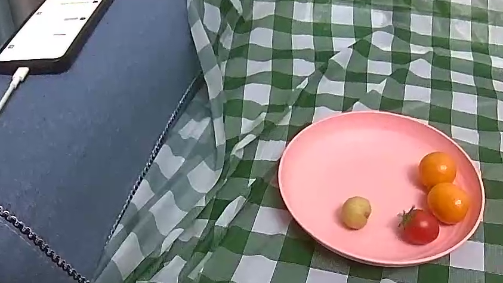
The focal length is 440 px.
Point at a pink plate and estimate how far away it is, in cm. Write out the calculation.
Pixel: (332, 159)
Edge pixels: (278, 170), (484, 207)
Size in pixels = sqrt((484 - 278)^2 + (207 - 170)^2) = 209 px
Physical size: about 19.6 cm
Depth = focal length * physical size / size in pixels = 440 * 19.6 / 209 = 41.3 cm
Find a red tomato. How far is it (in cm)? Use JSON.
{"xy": [419, 226], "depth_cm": 36.1}
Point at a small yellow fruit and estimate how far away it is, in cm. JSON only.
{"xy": [355, 213], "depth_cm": 38.0}
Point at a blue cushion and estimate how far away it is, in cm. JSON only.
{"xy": [45, 165], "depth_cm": 28.5}
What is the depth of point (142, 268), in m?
0.347
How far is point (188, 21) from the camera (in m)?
0.463
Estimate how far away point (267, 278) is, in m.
0.365
